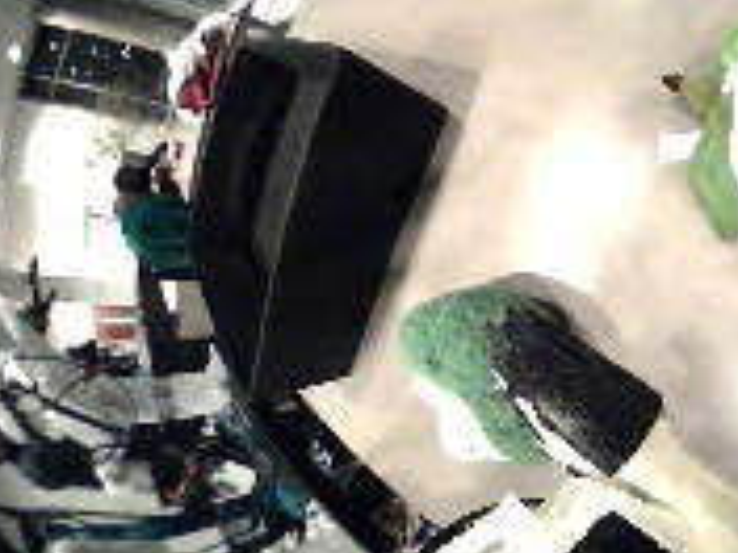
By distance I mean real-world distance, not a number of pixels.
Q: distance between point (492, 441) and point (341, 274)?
Around 21.3 centimetres
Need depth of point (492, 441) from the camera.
Around 18.0 centimetres
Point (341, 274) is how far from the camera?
Around 33.4 centimetres
